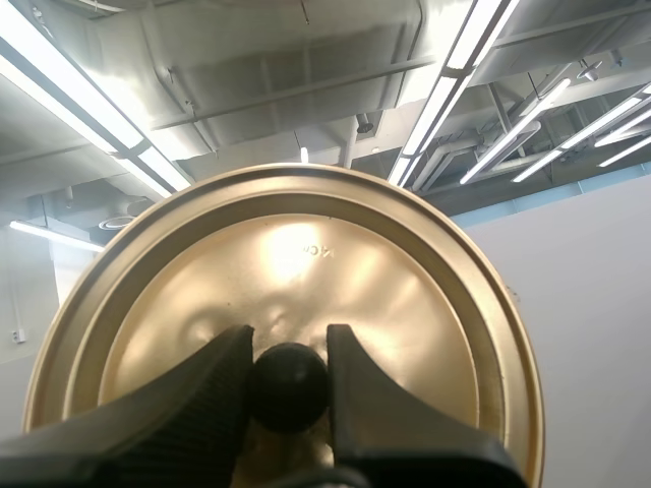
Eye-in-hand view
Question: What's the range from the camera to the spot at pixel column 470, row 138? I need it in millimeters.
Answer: About 4959 millimeters

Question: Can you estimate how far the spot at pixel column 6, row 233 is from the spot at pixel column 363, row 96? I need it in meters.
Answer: About 3.79 meters

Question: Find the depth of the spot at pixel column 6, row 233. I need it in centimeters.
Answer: About 390 centimeters

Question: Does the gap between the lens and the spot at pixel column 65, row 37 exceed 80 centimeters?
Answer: Yes

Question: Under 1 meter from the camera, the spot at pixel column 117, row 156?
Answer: No

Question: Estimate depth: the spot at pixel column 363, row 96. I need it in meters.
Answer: About 2.63 meters

